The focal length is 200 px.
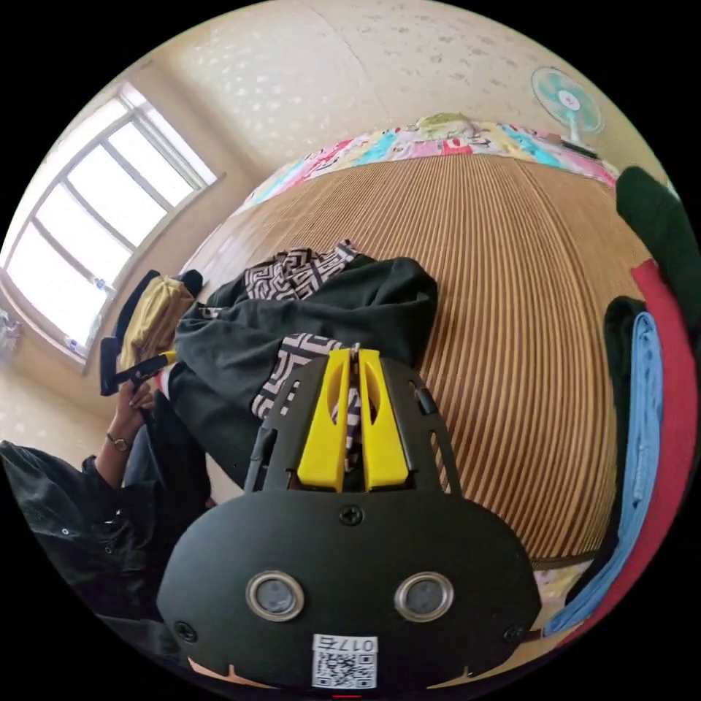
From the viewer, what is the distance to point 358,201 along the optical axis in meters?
0.406

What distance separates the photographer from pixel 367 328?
208 millimetres

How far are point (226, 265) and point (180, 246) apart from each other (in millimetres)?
1241

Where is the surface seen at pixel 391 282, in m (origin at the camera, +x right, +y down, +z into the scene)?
(0.047, -0.086, 0.220)

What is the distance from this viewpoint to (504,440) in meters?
0.137

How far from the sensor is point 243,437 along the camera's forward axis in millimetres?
233

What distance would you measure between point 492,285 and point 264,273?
0.375 m

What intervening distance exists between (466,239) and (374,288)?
0.543ft

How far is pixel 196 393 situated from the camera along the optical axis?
0.301 m

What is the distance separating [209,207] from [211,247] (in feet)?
3.137

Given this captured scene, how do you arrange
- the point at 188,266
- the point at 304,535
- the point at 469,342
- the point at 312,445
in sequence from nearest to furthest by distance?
the point at 304,535
the point at 312,445
the point at 469,342
the point at 188,266

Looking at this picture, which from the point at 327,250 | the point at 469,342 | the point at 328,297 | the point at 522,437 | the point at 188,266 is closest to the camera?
the point at 522,437

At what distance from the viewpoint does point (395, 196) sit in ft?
1.176

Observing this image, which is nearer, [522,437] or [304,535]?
[304,535]

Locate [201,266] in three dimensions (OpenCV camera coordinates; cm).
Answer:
(-64.1, -39.8, 69.9)

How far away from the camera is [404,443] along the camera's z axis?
0.069m

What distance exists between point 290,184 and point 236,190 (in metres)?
1.136

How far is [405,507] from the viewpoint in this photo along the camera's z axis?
4.5 centimetres

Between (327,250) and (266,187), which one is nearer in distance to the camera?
(327,250)

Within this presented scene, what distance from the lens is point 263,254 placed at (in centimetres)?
45.0

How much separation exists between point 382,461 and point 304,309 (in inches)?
9.01

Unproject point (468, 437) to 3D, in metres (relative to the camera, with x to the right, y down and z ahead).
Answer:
(0.102, 0.067, 0.151)

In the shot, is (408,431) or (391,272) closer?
(408,431)
